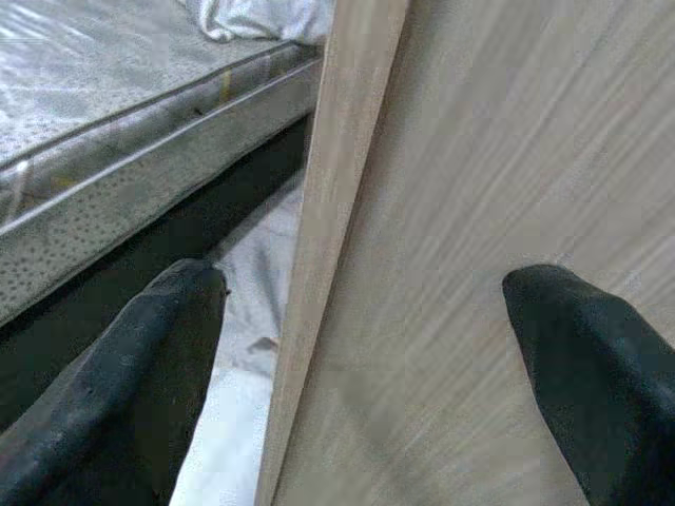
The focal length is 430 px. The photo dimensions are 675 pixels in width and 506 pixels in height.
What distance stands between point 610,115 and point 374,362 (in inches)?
3.82

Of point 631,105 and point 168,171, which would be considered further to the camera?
point 168,171

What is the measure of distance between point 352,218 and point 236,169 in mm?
888

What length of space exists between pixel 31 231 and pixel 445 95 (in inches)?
25.64

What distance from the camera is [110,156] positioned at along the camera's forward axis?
65.4cm

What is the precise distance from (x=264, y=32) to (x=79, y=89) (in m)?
0.424

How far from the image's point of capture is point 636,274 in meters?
0.094

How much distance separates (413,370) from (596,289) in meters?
0.072

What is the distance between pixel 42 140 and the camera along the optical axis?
1.935 feet

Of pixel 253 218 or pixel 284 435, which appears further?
pixel 253 218

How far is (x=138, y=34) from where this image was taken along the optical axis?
87.7 centimetres

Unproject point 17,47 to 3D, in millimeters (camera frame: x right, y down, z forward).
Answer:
(-564, -355, 756)

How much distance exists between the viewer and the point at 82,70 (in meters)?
0.740

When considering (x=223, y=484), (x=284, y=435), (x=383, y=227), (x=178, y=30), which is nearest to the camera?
(x=383, y=227)

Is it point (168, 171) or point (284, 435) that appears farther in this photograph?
point (168, 171)

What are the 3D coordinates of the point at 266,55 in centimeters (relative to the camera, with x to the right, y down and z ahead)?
(-15.4, -41.9, 92.1)

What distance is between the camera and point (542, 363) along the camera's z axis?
87 mm

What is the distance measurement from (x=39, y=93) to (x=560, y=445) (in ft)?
2.714

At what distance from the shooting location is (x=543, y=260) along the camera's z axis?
0.100 metres

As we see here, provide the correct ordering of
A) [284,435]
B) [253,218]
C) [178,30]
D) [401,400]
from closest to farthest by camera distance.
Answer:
[401,400] < [284,435] < [178,30] < [253,218]

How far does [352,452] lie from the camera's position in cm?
19.2

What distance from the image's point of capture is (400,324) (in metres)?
0.128

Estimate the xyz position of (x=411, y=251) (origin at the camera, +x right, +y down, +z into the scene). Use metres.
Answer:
(0.019, 0.000, 0.111)
